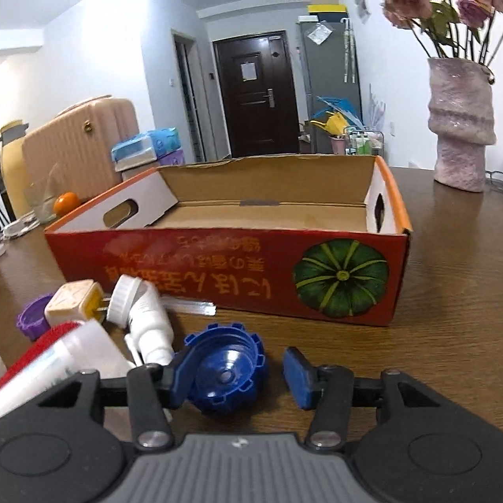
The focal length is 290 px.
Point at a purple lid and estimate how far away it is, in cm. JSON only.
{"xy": [33, 324], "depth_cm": 20.9}
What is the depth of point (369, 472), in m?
0.043
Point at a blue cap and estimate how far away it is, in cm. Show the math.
Position in the image: (232, 372)
Edges: (224, 325), (228, 413)
Apparent size = sqrt((228 - 224)^2 + (413 - 325)^2) = 88 px
Real size: about 4.5 cm
Depth = focal length * real size / apparent size = 290 * 4.5 / 88 = 14.8 cm
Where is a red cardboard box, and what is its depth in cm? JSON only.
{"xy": [295, 235], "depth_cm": 16.3}
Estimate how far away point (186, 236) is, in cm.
19.1
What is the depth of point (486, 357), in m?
0.138
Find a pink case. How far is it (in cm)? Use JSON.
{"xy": [79, 139], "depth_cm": 51.1}
